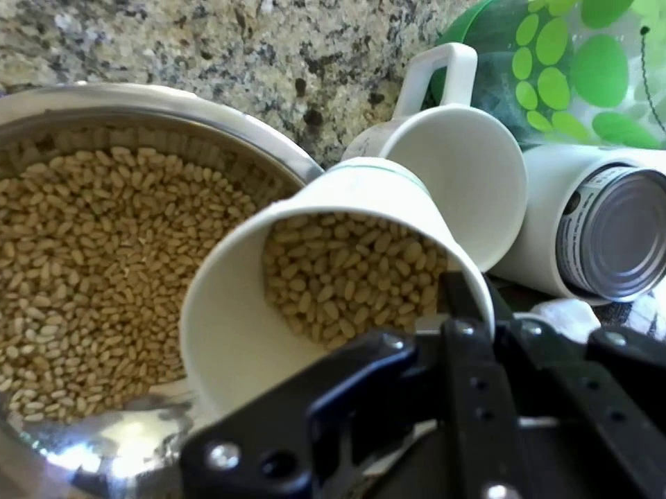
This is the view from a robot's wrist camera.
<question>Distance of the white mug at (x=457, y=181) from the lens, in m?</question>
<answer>I'd estimate 0.306 m.</answer>
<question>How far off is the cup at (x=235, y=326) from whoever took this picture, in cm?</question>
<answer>About 17.2 cm.</answer>
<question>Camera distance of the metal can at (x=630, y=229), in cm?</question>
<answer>Maybe 26.7 cm.</answer>
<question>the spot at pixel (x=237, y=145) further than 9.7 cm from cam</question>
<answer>Yes.</answer>
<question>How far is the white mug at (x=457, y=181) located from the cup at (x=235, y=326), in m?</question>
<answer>It comes to 0.185 m.</answer>
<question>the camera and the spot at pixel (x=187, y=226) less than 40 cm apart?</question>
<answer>Yes.</answer>
